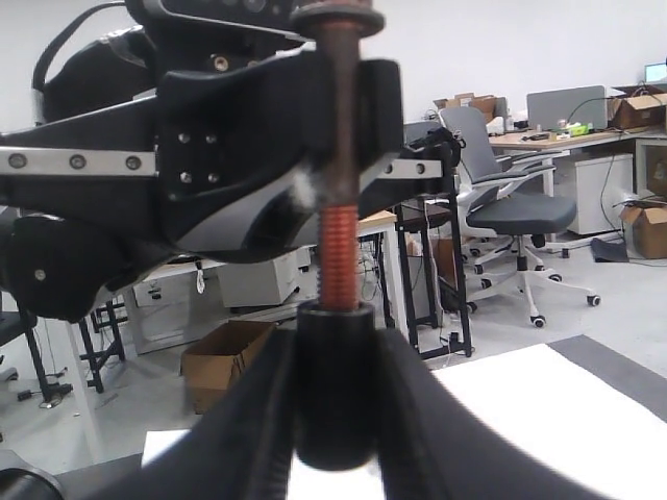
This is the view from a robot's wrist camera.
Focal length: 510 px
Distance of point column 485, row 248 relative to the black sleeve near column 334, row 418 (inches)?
135.8in.

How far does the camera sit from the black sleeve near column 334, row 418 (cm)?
10.6cm.

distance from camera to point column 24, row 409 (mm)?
2395mm.

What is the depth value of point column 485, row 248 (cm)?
340.5cm.

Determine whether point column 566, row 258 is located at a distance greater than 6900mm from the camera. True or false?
False.

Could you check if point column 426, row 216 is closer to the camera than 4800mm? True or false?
True.

